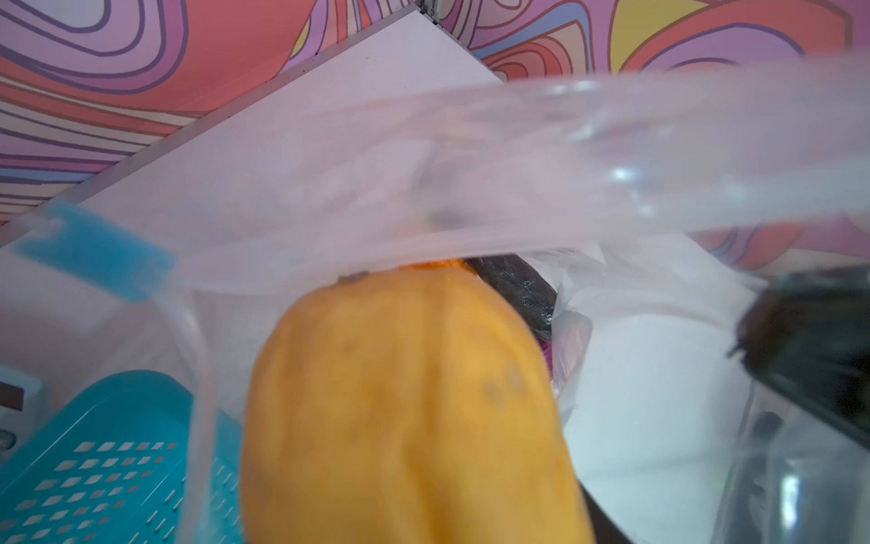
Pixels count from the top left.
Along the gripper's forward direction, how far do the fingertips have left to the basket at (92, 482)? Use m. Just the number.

0.058

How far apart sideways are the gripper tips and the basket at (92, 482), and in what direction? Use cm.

left by 22.1

